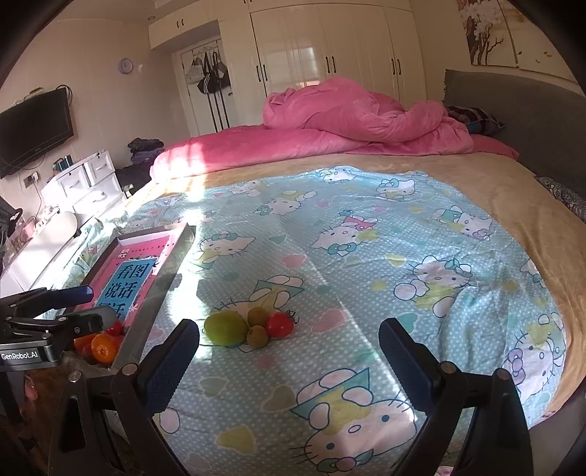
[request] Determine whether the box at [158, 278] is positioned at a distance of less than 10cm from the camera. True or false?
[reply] False
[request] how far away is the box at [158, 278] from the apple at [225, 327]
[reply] 14.5cm
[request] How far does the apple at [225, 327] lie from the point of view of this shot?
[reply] 21.6cm
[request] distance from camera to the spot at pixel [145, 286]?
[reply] 30.6cm
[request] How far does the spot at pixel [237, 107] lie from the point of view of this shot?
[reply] 219.1cm
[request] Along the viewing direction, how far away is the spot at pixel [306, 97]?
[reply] 76.3cm
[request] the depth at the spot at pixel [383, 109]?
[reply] 61.0cm
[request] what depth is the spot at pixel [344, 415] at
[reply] 14.4cm
